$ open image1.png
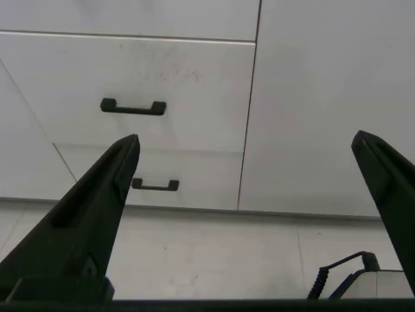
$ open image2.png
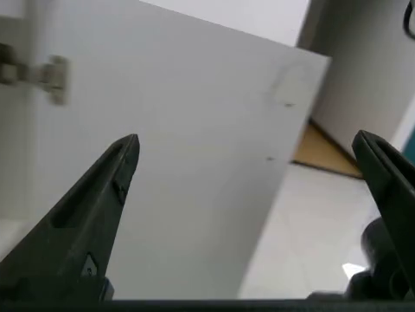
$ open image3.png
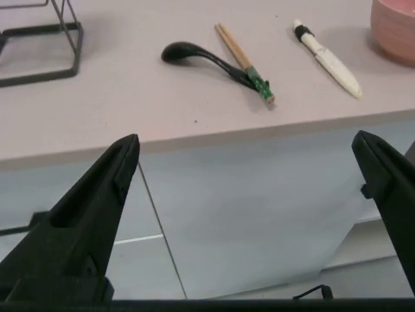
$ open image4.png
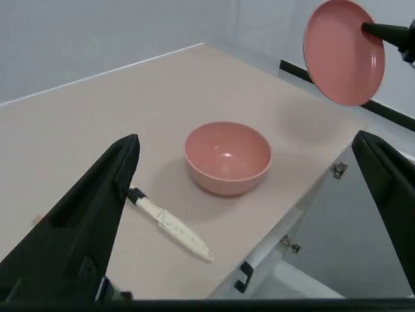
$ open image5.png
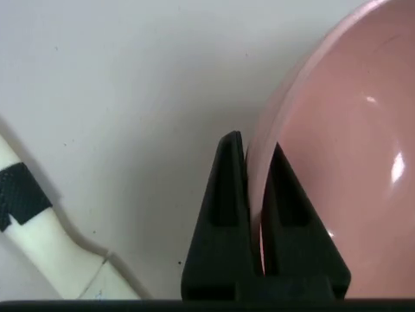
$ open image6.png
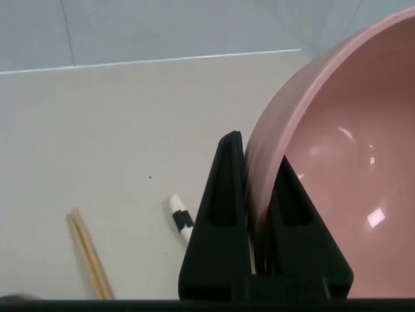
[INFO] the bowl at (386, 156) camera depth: 15.2 centimetres.
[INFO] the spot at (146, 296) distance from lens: 32.9 centimetres.
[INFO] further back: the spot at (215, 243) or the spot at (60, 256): The spot at (60, 256).
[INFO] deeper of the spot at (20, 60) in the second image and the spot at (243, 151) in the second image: The spot at (243, 151) in the second image.
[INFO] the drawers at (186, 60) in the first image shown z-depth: 40.6 centimetres.
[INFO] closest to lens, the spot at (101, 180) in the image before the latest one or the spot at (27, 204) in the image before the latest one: The spot at (27, 204) in the image before the latest one.
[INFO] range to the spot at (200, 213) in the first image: 80.7 centimetres.
